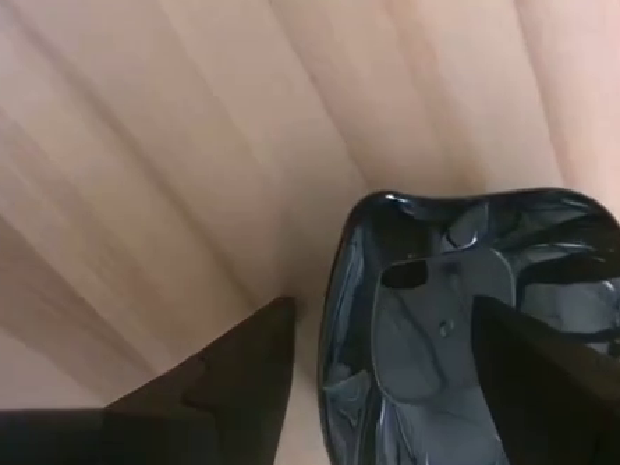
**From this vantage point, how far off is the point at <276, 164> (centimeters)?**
10

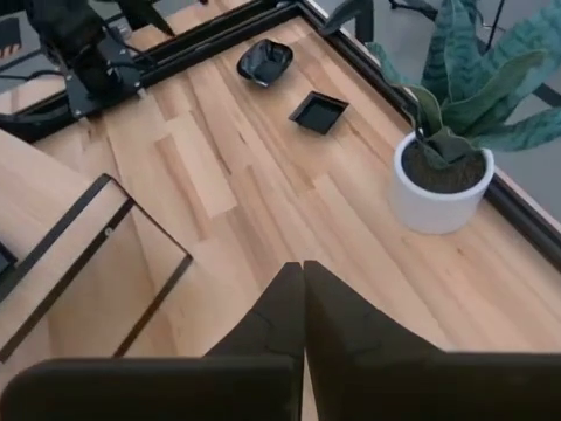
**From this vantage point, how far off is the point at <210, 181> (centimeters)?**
52

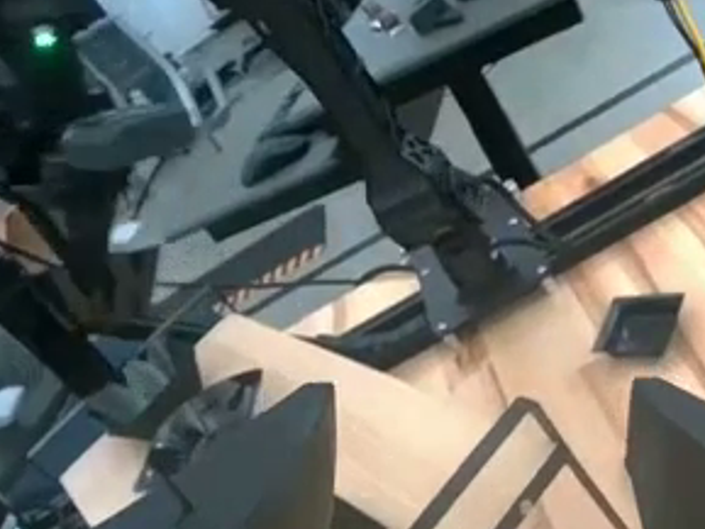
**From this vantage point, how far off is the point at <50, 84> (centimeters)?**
40

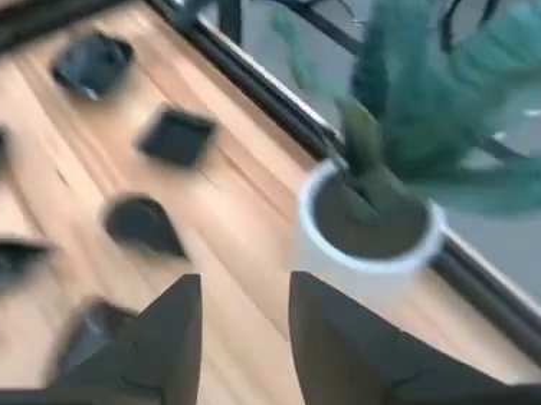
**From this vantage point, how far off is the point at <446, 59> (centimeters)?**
27

